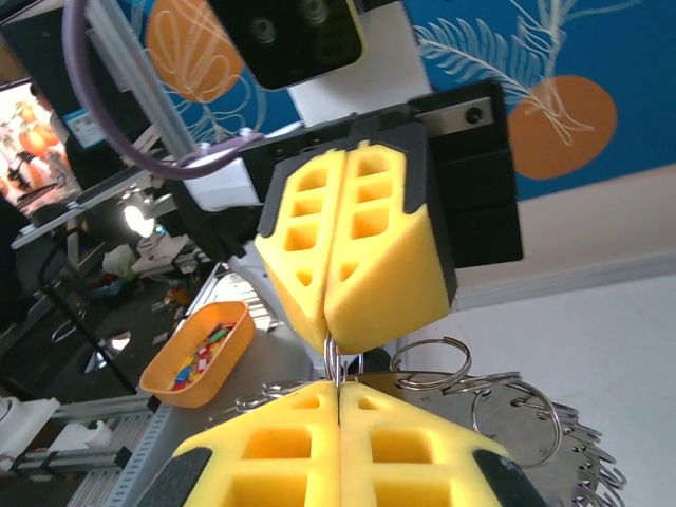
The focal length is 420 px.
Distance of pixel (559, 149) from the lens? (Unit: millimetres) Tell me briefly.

Pixel (559, 149) sits 651mm from the camera.

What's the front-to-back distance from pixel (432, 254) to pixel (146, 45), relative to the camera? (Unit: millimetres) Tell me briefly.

Along the optical axis, pixel (146, 45) is offset behind pixel (432, 254) by 551mm.

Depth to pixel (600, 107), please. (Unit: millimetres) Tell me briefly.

Pixel (600, 107) lies at roughly 608mm from the camera.

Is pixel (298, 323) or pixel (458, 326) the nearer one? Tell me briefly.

Of pixel (298, 323) and pixel (458, 326), the shallower in depth is pixel (298, 323).

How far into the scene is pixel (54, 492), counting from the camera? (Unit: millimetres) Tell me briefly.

Pixel (54, 492) is at a depth of 754mm.

